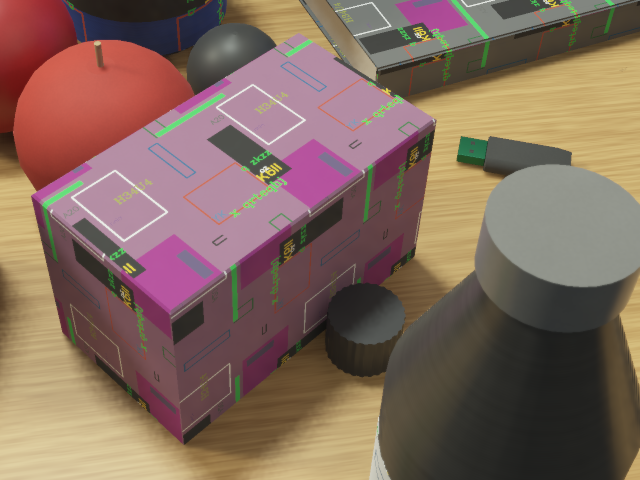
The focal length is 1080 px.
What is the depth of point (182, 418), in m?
0.355
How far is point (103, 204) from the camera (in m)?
0.340
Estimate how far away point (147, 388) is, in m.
0.363
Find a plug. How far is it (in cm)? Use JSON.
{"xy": [509, 154], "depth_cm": 45.9}
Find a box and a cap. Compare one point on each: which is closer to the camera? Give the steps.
Box: pixel (234, 228), depth ≈ 33.6 cm
Cap: pixel (363, 328), depth ≈ 38.0 cm
Comparison: 33.6 < 38.0
Answer: box
